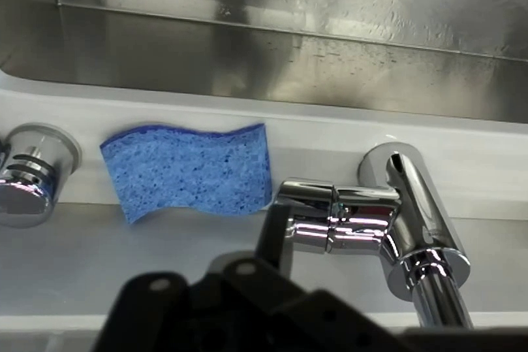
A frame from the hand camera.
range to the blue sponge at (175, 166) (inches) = 13.0
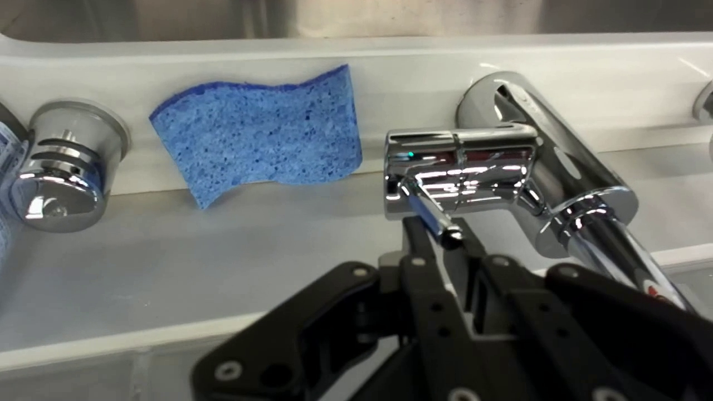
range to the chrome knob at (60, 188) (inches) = 7.3
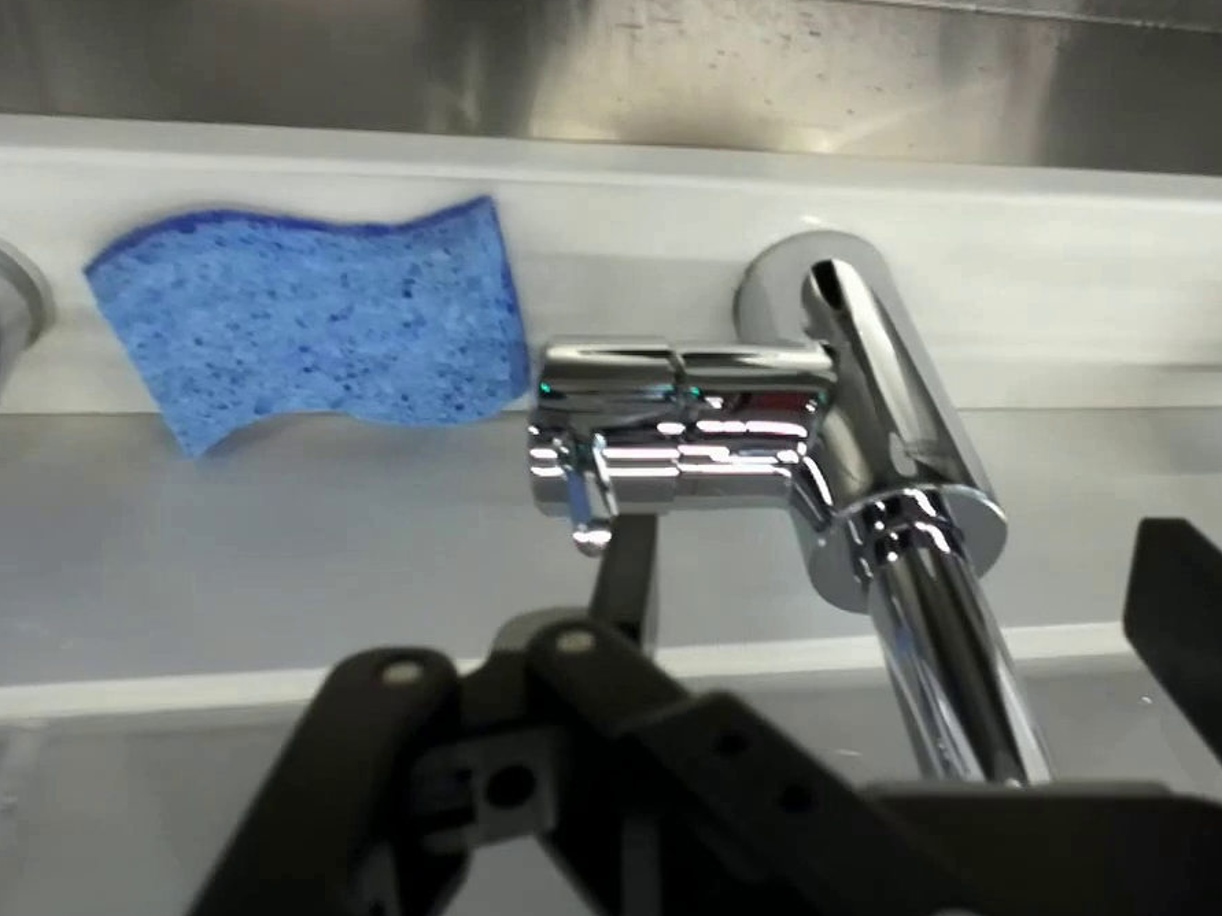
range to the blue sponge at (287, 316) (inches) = 11.2
